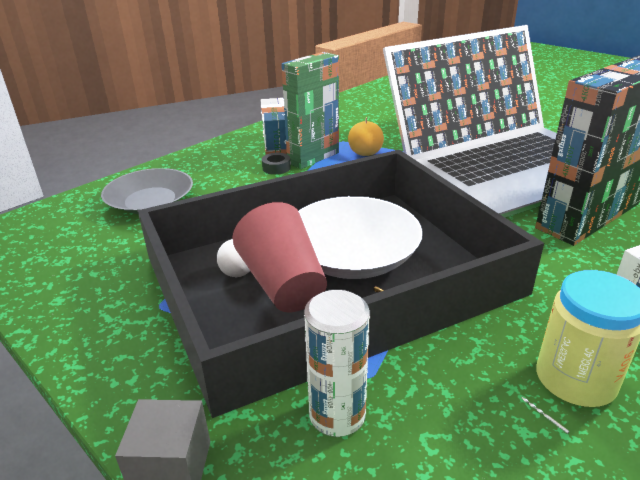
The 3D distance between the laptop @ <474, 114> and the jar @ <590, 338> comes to 24.5 inches.
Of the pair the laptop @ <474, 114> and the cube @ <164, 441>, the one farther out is the laptop.
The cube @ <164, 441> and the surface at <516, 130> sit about 34.5 inches from each other.
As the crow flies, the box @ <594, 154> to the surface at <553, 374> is 12.1 inches.
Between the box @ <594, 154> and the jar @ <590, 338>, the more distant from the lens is the box.
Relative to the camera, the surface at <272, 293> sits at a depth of 22.2 inches.
